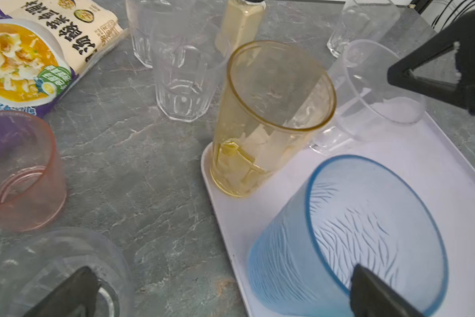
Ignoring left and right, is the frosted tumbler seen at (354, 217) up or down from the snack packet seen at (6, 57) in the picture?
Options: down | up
down

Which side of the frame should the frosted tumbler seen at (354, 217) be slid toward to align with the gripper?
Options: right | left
left

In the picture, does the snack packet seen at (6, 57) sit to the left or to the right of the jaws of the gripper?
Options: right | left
left

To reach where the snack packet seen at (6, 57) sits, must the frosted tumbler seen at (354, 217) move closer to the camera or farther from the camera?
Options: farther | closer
farther

